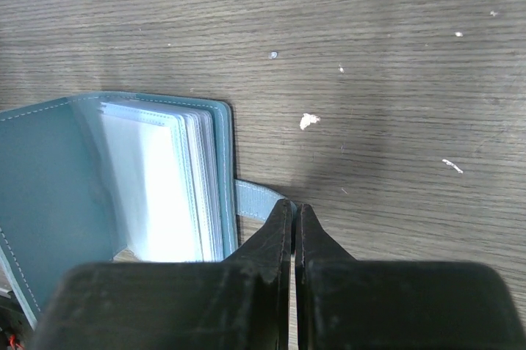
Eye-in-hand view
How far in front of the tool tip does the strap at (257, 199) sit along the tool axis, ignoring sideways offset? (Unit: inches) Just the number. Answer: 0.6
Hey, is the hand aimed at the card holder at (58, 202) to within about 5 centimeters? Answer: No
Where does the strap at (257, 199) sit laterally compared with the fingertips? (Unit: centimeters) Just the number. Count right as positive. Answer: -2.1
